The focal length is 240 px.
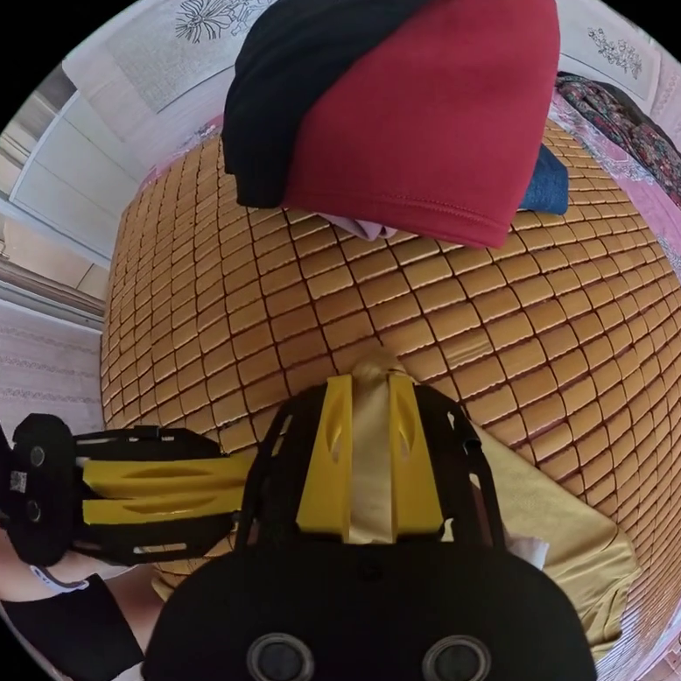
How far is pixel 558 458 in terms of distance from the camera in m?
0.120

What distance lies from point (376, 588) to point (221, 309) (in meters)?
0.240

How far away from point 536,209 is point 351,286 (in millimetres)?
192

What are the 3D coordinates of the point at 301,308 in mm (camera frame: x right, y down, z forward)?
(-32, -27, 202)

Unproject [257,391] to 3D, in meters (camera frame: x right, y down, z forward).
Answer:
(-0.068, 0.040, 0.191)

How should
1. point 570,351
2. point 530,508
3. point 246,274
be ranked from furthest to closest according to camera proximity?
point 246,274 → point 570,351 → point 530,508

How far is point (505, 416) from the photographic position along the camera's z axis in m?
0.141

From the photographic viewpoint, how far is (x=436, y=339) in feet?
0.556

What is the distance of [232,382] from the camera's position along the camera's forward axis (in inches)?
7.86

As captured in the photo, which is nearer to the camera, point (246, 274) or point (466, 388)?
point (466, 388)

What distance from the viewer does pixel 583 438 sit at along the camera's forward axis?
11.7cm

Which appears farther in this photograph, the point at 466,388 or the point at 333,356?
the point at 333,356

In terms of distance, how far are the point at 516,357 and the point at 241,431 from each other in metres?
0.225

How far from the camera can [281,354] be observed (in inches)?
7.64

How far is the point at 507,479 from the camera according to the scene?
0.414ft

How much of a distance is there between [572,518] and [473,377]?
0.493 feet

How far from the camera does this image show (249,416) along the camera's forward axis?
0.615ft
